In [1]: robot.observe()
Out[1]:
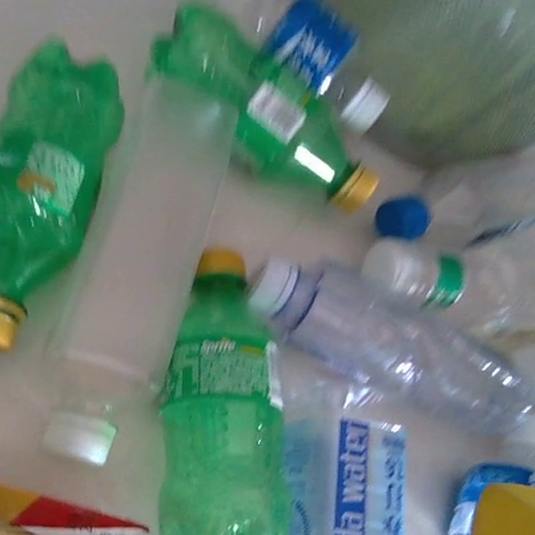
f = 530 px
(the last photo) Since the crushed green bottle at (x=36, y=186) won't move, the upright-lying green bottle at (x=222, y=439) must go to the left in the image to meet it.
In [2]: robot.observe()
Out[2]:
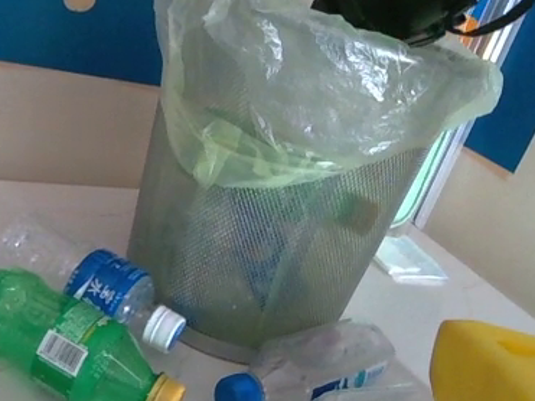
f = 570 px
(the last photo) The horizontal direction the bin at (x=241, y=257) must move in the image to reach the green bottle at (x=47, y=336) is left.
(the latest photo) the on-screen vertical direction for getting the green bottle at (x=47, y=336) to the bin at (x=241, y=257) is up
